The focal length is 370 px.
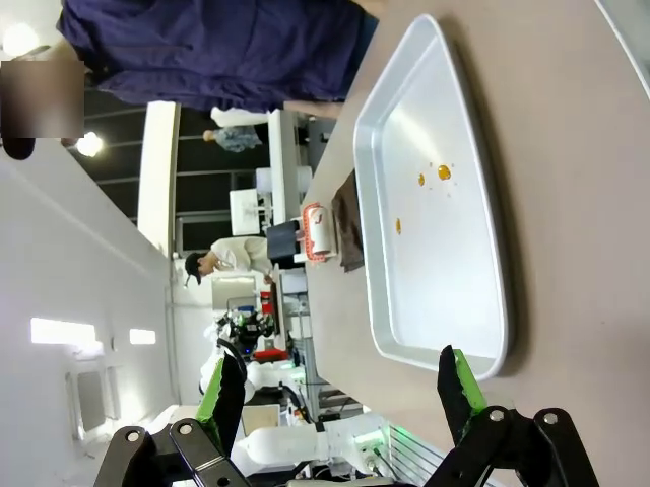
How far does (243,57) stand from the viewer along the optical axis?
25.95 inches

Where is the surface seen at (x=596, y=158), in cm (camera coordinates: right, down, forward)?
(16.4, -5.5, 17.6)

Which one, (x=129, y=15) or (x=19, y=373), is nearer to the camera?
(x=129, y=15)

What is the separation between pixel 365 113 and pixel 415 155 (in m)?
0.146

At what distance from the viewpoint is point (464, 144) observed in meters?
0.322

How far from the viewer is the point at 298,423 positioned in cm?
247.5

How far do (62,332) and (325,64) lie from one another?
2.770 m

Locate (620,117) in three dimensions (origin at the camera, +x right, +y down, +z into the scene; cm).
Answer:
(16.8, -7.5, 15.2)

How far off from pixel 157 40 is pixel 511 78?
2.093 feet

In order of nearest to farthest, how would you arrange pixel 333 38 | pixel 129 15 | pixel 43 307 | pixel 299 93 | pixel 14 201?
pixel 129 15 → pixel 333 38 → pixel 299 93 → pixel 14 201 → pixel 43 307

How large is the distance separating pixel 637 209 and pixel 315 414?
2.450m

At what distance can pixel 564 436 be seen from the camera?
0.238 feet

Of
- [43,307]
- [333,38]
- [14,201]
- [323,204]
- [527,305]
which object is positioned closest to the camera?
[527,305]

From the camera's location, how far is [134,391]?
11.673 feet

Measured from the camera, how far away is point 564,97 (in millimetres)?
193

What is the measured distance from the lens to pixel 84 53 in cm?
56.1

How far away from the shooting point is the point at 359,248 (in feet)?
2.078

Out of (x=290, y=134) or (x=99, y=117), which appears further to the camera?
(x=99, y=117)

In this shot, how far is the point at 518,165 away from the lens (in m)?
0.252

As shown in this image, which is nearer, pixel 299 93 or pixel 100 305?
pixel 299 93

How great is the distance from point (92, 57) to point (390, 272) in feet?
2.317

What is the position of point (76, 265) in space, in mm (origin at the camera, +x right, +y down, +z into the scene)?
(-2121, 131, 2701)

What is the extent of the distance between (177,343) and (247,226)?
6.733 feet
